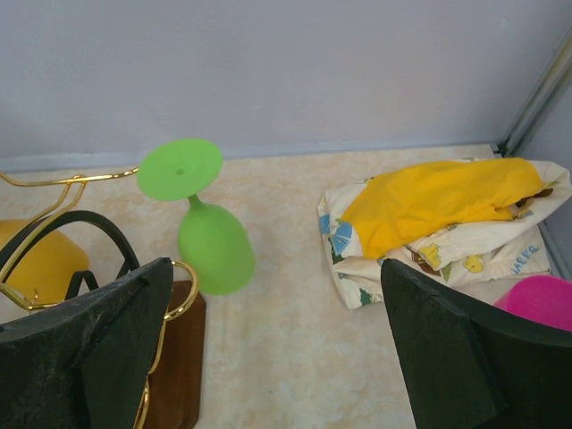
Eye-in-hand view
Horizontally, the yellow cloth located at (406, 205) is offset from the gripper to the right.
The forward distance from the fingertips along the gripper's pointing direction to the yellow cloth located at (406, 205) is 260 mm.
